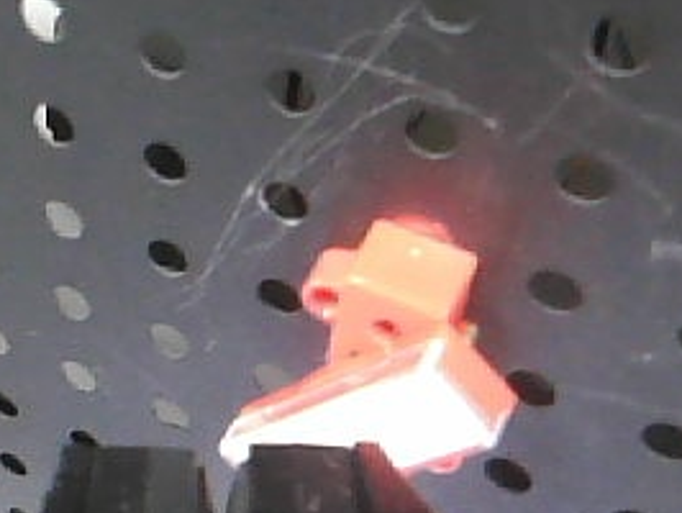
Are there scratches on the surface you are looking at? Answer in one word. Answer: Yes
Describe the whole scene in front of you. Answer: A bright orange-red plastic-looking part with a glowing white face rests on a dark grey surface full of round holes. The surface has several light scratches. Two dark gripper fingers show at the bottom edge of the view.
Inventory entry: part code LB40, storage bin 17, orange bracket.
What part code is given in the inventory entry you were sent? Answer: LB40
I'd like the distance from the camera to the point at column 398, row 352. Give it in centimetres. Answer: 15.6 centimetres.
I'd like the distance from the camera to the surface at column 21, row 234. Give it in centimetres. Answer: 18.7 centimetres.
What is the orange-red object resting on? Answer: A dark grey perforated surface
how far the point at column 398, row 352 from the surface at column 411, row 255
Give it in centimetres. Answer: 1.2 centimetres.
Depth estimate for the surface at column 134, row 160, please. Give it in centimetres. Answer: 16.9 centimetres.
